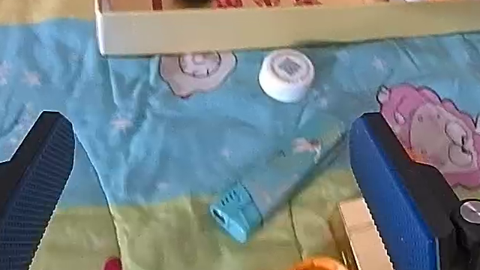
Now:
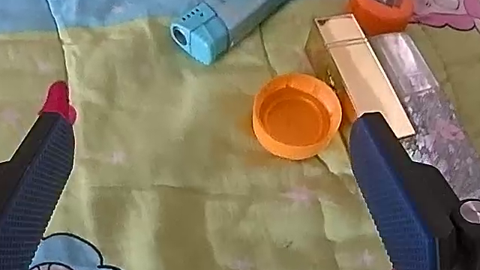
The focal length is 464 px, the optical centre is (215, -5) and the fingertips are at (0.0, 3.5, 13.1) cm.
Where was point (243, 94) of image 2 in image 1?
out of view
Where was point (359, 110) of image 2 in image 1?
out of view
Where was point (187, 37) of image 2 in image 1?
[226, 220]
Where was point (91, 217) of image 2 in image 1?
out of view
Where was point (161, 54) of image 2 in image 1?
[202, 231]
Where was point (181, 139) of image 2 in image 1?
out of view
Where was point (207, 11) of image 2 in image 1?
[243, 195]
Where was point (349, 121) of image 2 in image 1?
out of view
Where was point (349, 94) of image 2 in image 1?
out of view
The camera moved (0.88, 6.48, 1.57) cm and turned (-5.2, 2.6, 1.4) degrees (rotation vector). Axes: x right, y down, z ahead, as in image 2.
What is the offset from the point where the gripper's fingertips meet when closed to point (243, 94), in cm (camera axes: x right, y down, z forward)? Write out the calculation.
In image 1: out of view, so can't triangulate
Depth ~ 16.9 cm
Right of the camera = (x - centre x) * depth / focal length = (243 - 215) * 16.9 / 464 = 1.0 cm
Down from the camera = (y - centre y) * depth / focal length = (94 - (-5)) * 16.9 / 464 = 3.6 cm
From the fingertips = (right, down, depth) - fingertips = (1.0, 3.6, 16.9) - (0.0, 3.5, 13.1) = (1.0, 0.1, 3.8) cm
Would closing now pinch that exact spot? no
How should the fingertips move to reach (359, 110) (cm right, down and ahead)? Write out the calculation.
In image 1: out of view, so can't triangulate
Depth ~ 14.9 cm
Right of the camera ~ 4.9 cm
Down from the camera ~ 3.9 cm
From the fingertips = (right, down, depth) - fingertips = (4.9, 3.9, 14.9) - (0.0, 3.5, 13.1) = (4.9, 0.4, 1.8) cm
Would closing now pinch that exact spot? no
